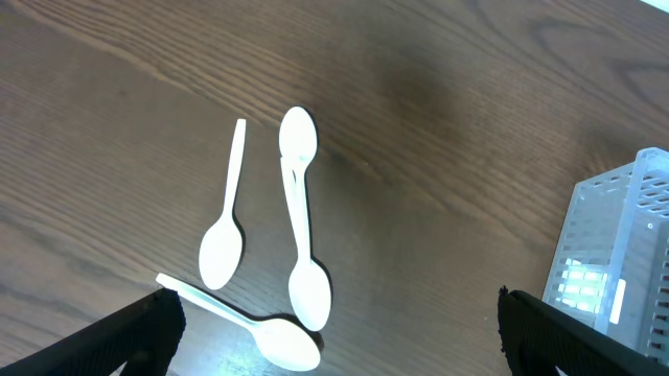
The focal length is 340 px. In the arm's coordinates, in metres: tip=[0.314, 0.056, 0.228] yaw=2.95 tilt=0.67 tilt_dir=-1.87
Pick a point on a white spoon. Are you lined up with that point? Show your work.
White spoon: at (309, 291)
Going straight down, the gripper lands at: (313, 274)
Offset right in the image ≈ -0.002 m
Offset up in the image ≈ -0.016 m
Image right, in the arm's axes = (cos(yaw), sin(yaw)) = (cos(2.95), sin(2.95)) = (-0.982, 0.190)
Image up, in the arm's axes = (-sin(yaw), cos(yaw)) = (-0.190, -0.982)
Move = offset right × image right + offset up × image up = -0.002 × (-0.982, 0.190) + (-0.016) × (-0.190, -0.982) = (0.005, 0.015) m
Goal = tip + move = (0.314, 0.056) + (0.005, 0.015) = (0.319, 0.071) m
Length of the move = √(0.005² + 0.015²) = 0.016 m
Lined up (within 0.02 m)? 0.016 < 0.02, so yes
